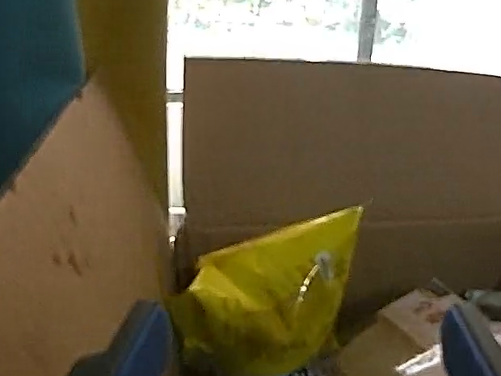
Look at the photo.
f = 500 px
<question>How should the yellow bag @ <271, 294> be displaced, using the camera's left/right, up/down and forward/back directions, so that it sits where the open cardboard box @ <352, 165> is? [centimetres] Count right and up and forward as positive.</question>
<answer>5.0, 6.8, 10.0</answer>
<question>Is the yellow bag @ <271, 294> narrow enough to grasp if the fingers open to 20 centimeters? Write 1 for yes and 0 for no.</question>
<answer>1</answer>
